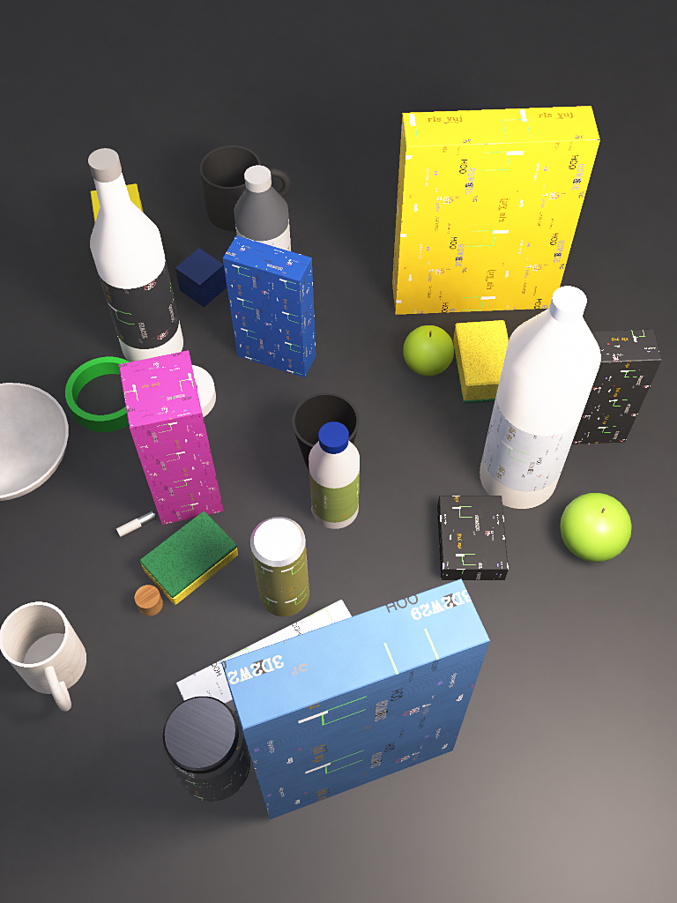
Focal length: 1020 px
the surface at 458,521 to the box at 488,206 straight line (centimeters): 35.0
nearest pick (the battery at 136,524, the jar at 206,748): jar
the box at 488,206 z-depth (centimeters): 113.0
measured depth of the surface at 144,587 (centimeters): 107.2
the surface at 458,521 camera distance (centimeters): 110.2
the surface at 642,27 range from camera (centimeters): 157.4
